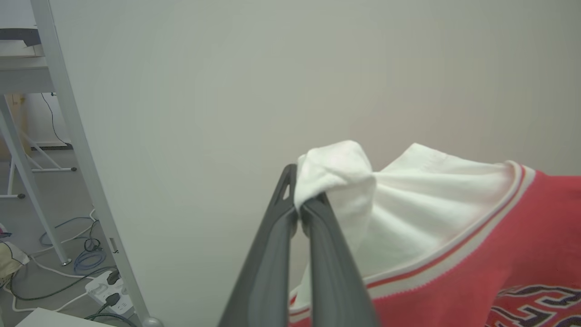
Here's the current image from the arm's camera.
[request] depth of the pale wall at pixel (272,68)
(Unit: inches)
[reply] 10.6 in
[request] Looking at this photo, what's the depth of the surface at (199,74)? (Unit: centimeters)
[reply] 27.2 cm
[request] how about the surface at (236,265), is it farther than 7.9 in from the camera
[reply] Yes
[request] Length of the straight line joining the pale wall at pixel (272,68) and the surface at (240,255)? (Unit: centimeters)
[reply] 29.4 cm
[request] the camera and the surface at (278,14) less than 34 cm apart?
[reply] Yes
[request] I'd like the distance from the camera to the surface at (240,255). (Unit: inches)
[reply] 14.4 in
